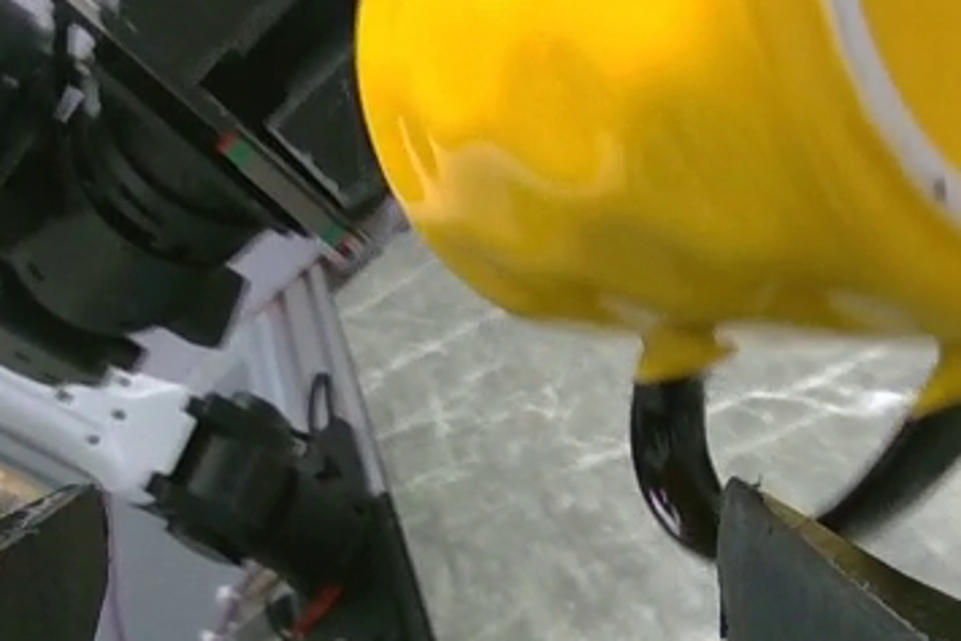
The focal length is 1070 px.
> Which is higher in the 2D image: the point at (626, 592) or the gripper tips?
the gripper tips
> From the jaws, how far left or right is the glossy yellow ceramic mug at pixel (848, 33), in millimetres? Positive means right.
+39
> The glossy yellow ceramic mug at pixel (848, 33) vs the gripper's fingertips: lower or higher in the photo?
higher
